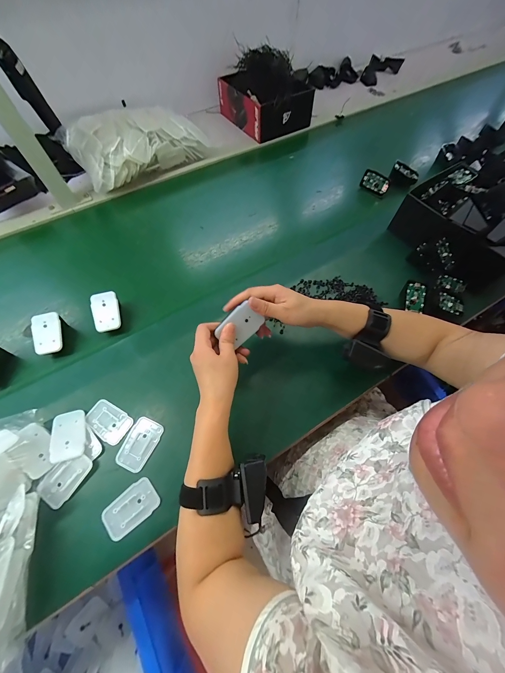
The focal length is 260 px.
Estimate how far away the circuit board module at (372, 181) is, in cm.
65.4
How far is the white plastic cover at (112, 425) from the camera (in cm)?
40.0
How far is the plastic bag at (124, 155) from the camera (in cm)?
66.6
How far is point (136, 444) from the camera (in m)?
0.39
